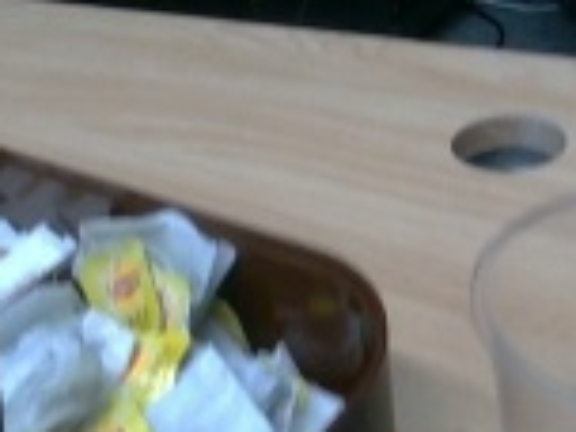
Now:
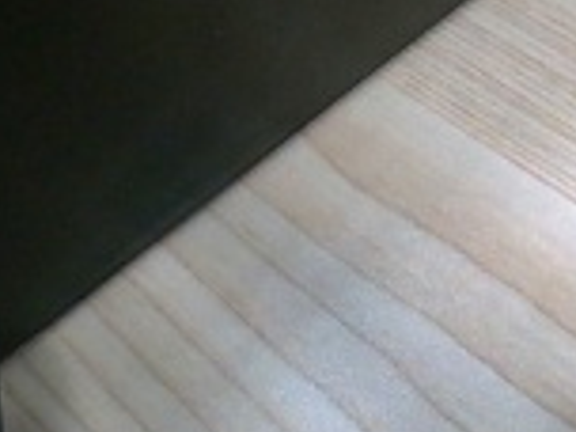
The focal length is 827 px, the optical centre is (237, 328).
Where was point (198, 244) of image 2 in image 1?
out of view
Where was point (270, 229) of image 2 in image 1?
out of view
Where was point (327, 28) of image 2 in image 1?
out of view
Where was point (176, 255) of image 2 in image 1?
out of view
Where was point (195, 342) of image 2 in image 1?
out of view
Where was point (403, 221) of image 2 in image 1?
out of view
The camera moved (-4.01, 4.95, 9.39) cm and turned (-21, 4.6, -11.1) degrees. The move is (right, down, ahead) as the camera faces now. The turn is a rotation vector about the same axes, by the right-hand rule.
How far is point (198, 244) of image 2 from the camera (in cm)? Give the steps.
Same point in image 1: out of view, so can't triangulate
Depth by eye: about 12.0 cm
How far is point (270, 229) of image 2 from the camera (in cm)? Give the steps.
Same point in image 1: out of view, so can't triangulate
Depth by eye: about 12.1 cm
